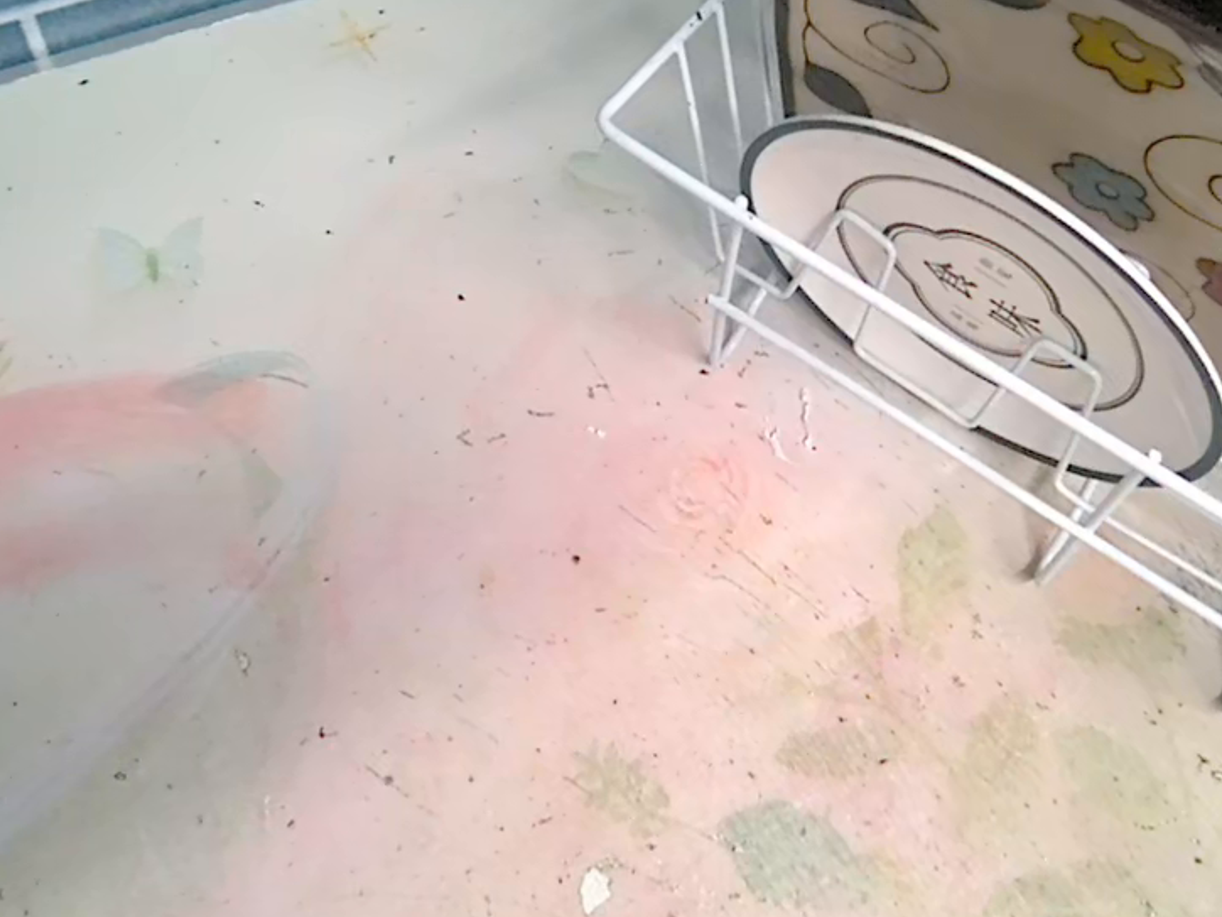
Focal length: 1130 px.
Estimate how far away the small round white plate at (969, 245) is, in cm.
34.4
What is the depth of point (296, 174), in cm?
49.2
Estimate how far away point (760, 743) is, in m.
0.392
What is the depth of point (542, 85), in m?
0.539
